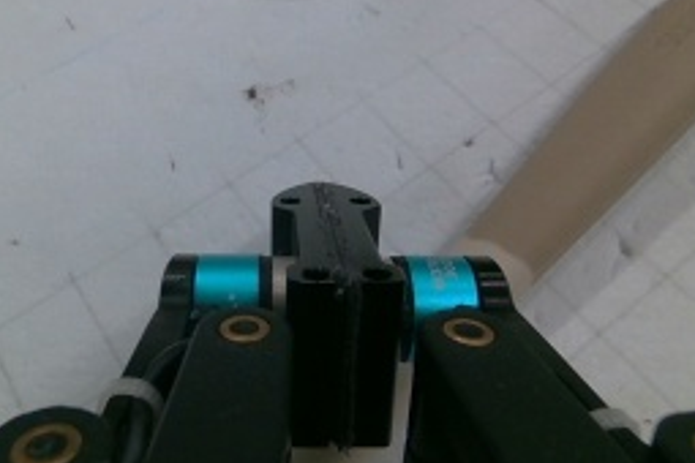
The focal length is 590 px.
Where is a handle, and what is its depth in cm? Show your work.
Location: (641, 102)
Edges: (603, 66), (678, 141)
Apparent size = √((678 - 603)² + (141 - 66)²) = 106 px
Real size ≈ 2.3 cm
Depth = focal length × real size / apparent size = 590 × 2.3 / 106 = 12.8 cm
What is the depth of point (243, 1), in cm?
16.3
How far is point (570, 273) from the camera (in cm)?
12.0
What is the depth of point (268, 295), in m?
0.073
